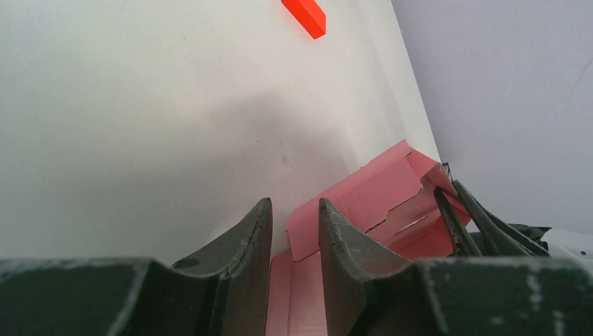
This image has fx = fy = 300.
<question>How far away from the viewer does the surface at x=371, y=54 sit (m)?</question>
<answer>0.430</answer>
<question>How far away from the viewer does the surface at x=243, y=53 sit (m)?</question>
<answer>0.194</answer>
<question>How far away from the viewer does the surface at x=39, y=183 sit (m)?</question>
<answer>0.095</answer>
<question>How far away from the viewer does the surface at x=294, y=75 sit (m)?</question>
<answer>0.241</answer>
